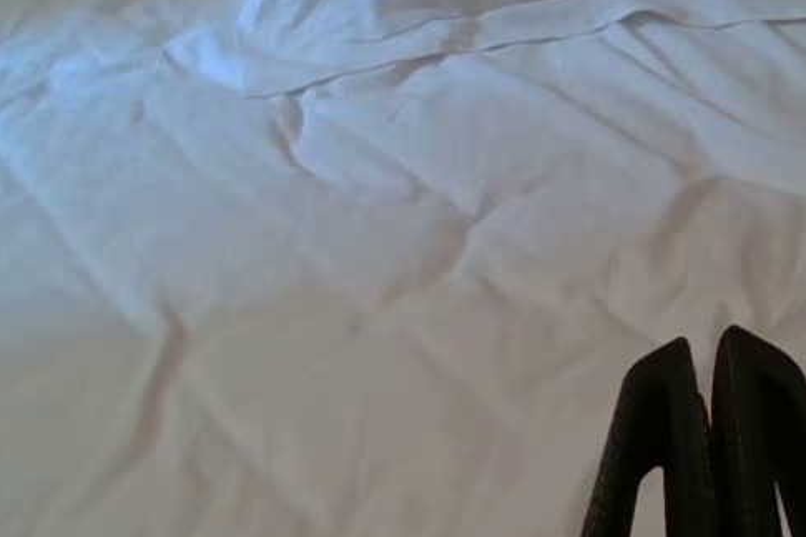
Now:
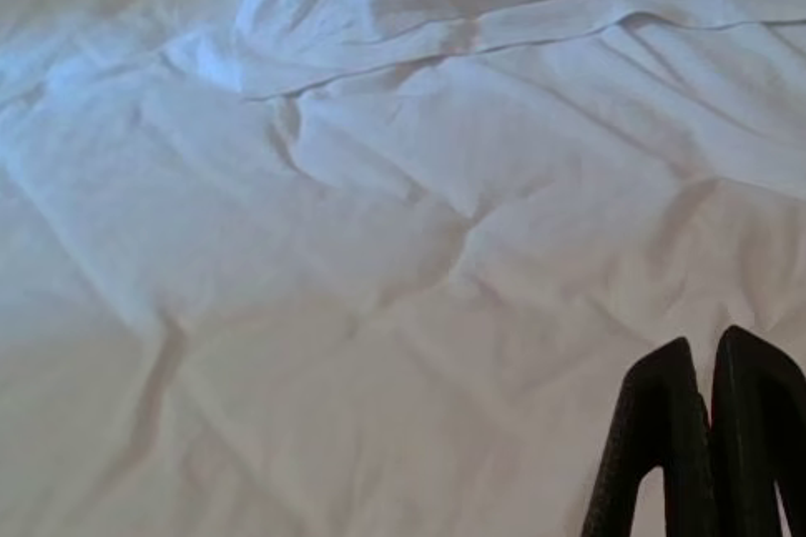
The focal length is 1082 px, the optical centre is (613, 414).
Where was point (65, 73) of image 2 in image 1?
[68, 71]
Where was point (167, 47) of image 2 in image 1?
[169, 45]
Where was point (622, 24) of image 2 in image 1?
[624, 22]
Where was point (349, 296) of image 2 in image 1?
[352, 293]
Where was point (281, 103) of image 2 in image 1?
[283, 101]
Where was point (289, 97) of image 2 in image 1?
[292, 94]
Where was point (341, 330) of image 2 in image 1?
[343, 326]
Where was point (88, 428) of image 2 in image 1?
[91, 423]
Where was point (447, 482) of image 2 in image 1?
[450, 478]
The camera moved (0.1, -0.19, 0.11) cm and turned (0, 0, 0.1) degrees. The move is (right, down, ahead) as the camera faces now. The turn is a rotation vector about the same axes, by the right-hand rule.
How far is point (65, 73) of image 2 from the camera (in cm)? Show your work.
Same point in image 1: (68, 71)
Lens distortion: small
With the camera's turn undone = (68, 71) rotated by (0, 0, -0.1) degrees = (67, 72)
Shift in x = 67 − 65 = 2 px, too small to triangulate
Depth by eye ≈ 84.8 cm
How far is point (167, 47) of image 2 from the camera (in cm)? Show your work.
Same point in image 1: (169, 45)
Lens distortion: small
With the camera's turn undone = (169, 45) rotated by (0, 0, -0.1) degrees = (168, 46)
Shift in x = 168 − 167 = 1 px, too small to triangulate
Depth by eye ≈ 88.0 cm
